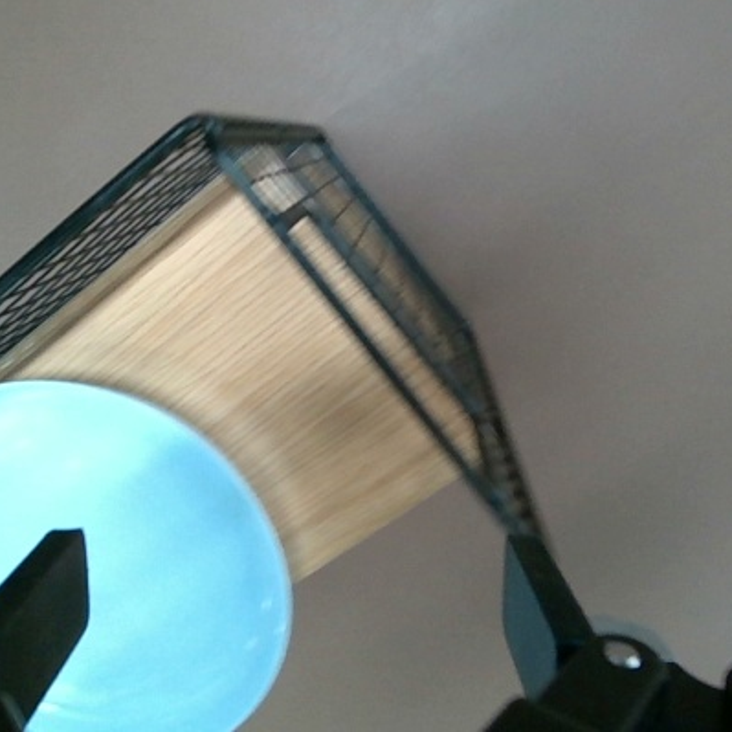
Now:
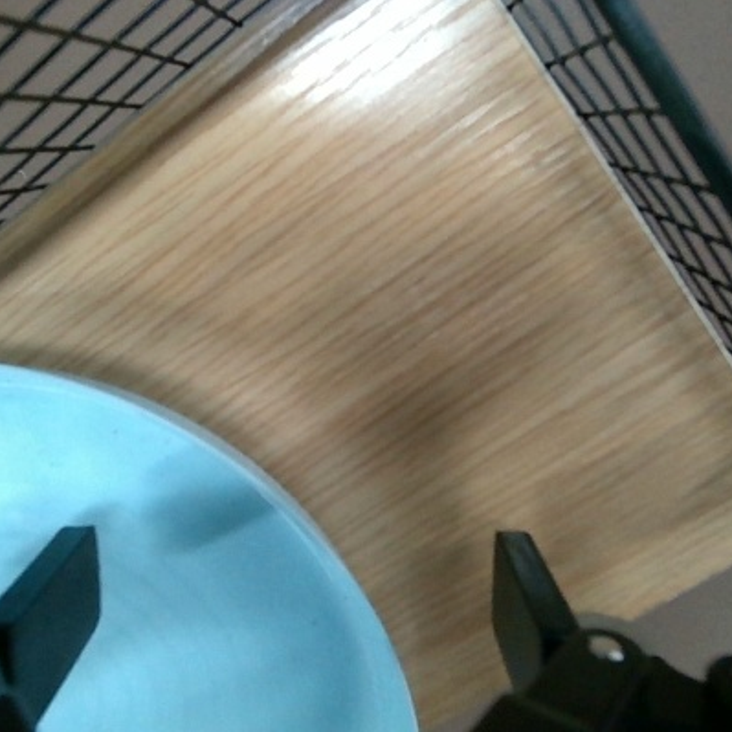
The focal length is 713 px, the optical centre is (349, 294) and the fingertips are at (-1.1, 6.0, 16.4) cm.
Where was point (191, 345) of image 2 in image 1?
[161, 368]
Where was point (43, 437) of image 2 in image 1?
[86, 419]
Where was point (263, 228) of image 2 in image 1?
[194, 307]
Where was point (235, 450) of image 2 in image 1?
[186, 422]
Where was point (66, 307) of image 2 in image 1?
[95, 350]
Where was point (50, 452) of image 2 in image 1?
[90, 427]
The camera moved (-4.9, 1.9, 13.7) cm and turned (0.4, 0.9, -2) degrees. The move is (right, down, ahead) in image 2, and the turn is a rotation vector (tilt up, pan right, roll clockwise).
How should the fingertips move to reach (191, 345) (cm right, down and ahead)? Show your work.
In image 1: (161, 368)
Lens distortion: small
With the camera's turn undone = (161, 368) rotated by (-0.4, -0.9, 2) degrees = (146, 367)
Parallax in x = 146 - 191 = -45 px
Pixels from centre = 146 - 349 = -203 px
Depth = (focal length × move right - pixels from centre × move ahead) / parallax = (713 × (-4.9) - (-203) × 13.7) / (-45) = (-3493.7 - (-2781.1)) / (-45) = -712.6 / (-45) = 15.8 cm
Right of the camera = (x - centre x) × depth / focal length = (191 - 349) × 15.8 / 713 = -3.5 cm
Down from the camera = (y - centre y) × depth / focal length = (345 - 294) × 15.8 / 713 = 1.1 cm
From the fingertips = (right, down, depth) - fingertips = (-3.5, 1.1, 15.8) - (-1.1, 6.0, 16.4) = (-2.4, -4.9, -0.6) cm
Would the fingertips close on that exact spot? no
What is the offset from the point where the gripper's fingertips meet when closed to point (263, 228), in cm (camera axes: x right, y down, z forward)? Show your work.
In image 1: (194, 307)
Lens distortion: small
With the camera's turn undone = (194, 307) rotated by (-0.4, -0.9, 2) degrees = (182, 306)
Parallax in x = 182 - 263 = -81 px
Pixels from centre = 182 - 349 = -167 px
Depth = (focal length × move right - pixels from centre × move ahead) / parallax = (713 × (-4.9) - (-167) × 13.7) / (-81) = (-3493.7 - (-2287.9)) / (-81) = -1205.8 / (-81) = 14.9 cm
Right of the camera = (x - centre x) × depth / focal length = (263 - 349) × 14.9 / 713 = -1.8 cm
Down from the camera = (y - centre y) × depth / focal length = (228 - 294) × 14.9 / 713 = -1.4 cm
From the fingertips = (right, down, depth) - fingertips = (-1.8, -1.4, 14.9) - (-1.1, 6.0, 16.4) = (-0.7, -7.4, -1.5) cm
Would the fingertips close on that exact spot? no
